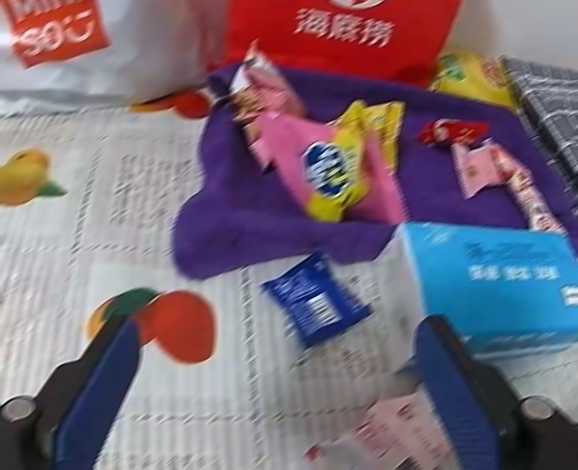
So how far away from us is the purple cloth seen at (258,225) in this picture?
287 millimetres
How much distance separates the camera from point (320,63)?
418 millimetres
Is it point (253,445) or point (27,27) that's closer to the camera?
point (253,445)
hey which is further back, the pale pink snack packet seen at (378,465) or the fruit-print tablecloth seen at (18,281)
the fruit-print tablecloth
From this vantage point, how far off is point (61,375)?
81 millimetres
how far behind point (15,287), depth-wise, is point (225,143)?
71 millimetres
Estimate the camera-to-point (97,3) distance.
291 millimetres
